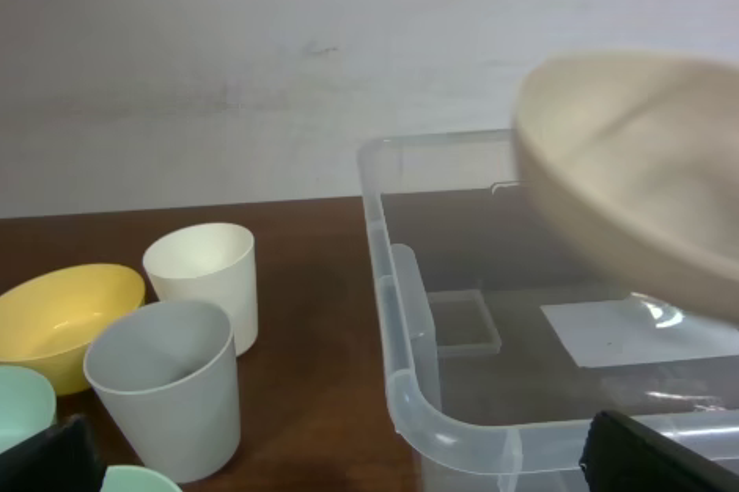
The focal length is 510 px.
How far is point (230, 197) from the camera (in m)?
0.639
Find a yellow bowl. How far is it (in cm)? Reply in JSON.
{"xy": [33, 330], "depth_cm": 39.8}
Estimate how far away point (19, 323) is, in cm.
39.0
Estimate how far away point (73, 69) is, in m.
0.572
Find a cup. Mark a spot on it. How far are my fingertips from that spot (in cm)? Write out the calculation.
Where the fingertips would meet: pixel (343, 441), depth ≈ 9.5 cm
Cup: pixel (200, 260), depth ≈ 37.8 cm
Forward = object depth - fingertip depth = 37.8 - 9.5 = 28.3 cm
Right of the fingertips ≈ -10.8 cm
Down from the fingertips ≈ -3.4 cm
Distance = √(forward² + right² + down²) = √(28.3² + (-10.8)² + (-3.4)²) = 30.5 cm
